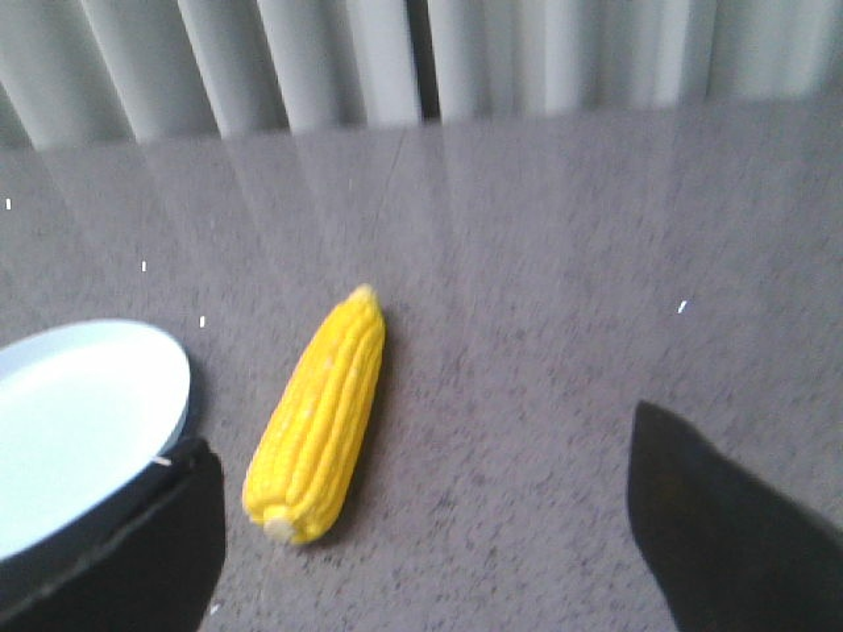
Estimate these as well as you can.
> Advance the TCP 50 cm along its approach direction: would it remain short of the plate at (95,389)? Reply YES or NO.
NO
> From the wrist camera view, is the plate at (95,389) on the gripper's left side? Reply YES or NO.
YES
> Tell me the sideways distance I'd have to cover to line up with the corn at (308,448). [cm]
left by 5.7 cm
> How far past the fingertips, in the pointing direction, is the corn at (308,448), in cm?
17.1 cm
